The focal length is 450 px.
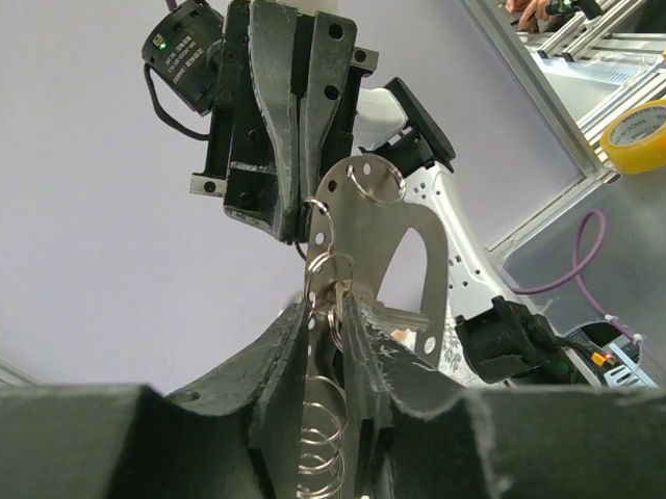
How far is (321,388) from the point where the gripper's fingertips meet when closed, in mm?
27

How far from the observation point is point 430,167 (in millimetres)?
545

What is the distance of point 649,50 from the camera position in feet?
2.76

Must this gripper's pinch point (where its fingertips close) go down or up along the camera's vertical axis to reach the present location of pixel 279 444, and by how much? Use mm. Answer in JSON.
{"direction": "down", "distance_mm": 18}

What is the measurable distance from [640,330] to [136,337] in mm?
791

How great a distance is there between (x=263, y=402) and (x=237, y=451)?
0.02 meters

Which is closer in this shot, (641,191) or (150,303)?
(641,191)

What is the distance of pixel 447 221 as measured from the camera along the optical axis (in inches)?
20.28

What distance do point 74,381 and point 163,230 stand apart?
38.7 cm

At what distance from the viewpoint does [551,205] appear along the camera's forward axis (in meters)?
0.75

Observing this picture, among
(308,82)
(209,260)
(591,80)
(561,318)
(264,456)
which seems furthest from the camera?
(591,80)

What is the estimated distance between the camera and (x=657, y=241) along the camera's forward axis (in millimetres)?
557

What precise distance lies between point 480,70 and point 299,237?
609 millimetres

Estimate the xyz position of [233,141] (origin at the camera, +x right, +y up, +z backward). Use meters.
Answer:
(-0.047, 0.051, -0.213)

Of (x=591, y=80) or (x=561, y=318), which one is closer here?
(x=561, y=318)

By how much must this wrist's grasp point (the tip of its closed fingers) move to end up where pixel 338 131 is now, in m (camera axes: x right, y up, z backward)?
(0.006, 0.078, -0.071)

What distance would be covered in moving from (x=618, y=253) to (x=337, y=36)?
542mm

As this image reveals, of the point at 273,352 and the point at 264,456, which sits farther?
the point at 273,352

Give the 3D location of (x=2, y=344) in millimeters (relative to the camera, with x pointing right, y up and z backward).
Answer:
(-616, -177, -818)

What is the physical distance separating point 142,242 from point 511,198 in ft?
2.06

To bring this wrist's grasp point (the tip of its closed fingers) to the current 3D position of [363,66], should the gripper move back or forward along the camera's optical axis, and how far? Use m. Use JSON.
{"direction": "forward", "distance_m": 0.083}

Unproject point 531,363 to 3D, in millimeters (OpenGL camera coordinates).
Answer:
(197, -113, -444)

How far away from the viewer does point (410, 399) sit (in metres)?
0.07

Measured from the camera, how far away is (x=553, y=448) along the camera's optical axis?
0.100 feet

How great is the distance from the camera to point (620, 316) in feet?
1.72

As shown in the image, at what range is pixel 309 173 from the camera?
16.9cm

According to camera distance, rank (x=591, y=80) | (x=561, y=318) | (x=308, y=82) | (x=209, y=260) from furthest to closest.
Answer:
(x=591, y=80), (x=209, y=260), (x=561, y=318), (x=308, y=82)
